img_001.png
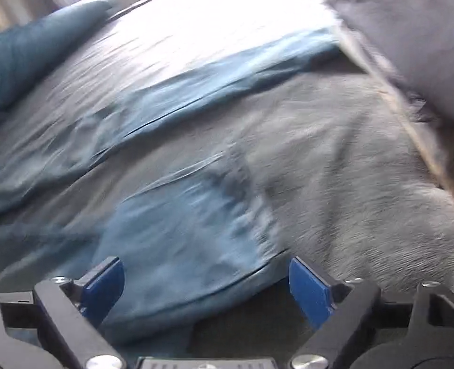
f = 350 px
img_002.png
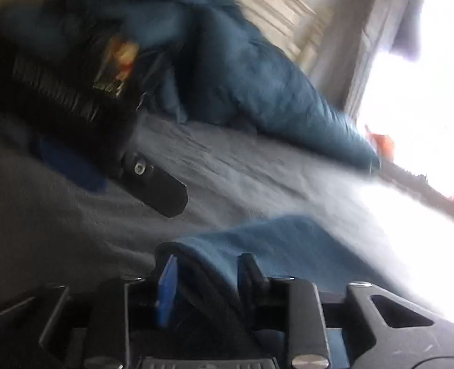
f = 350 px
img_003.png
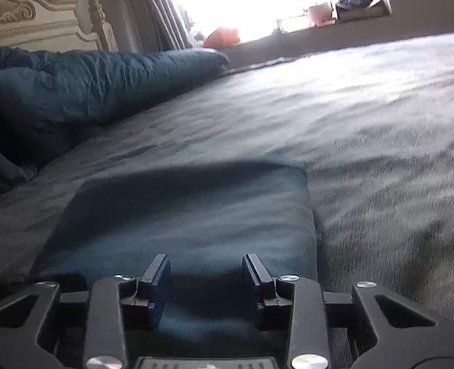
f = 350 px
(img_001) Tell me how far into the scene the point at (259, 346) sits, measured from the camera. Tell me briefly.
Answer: Close to 7.1 in.
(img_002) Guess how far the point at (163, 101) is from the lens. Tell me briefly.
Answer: Looks like 29.9 in.
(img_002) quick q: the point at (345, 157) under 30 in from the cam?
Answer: No.
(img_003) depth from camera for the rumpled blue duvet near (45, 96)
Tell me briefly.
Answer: The depth is 33.4 in.
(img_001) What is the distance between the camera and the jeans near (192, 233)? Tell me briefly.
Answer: Approximately 9.8 in.
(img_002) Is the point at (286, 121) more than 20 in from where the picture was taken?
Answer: Yes.
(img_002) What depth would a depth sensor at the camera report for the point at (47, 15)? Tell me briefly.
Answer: Approximately 28.0 in.
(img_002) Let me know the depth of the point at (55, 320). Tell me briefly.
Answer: The point at (55, 320) sits about 2.7 in away.
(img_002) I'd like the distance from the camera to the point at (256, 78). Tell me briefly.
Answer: I'd say 36.7 in.
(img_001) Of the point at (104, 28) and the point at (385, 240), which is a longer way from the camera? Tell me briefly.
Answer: The point at (104, 28) is the farther one.
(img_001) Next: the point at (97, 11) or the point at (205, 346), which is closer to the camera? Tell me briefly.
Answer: Looks like the point at (205, 346).
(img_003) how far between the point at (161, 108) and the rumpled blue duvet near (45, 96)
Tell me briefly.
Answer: They're about 16.0 in apart.
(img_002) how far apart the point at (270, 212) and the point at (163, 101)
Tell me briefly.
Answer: Looks like 16.0 in.
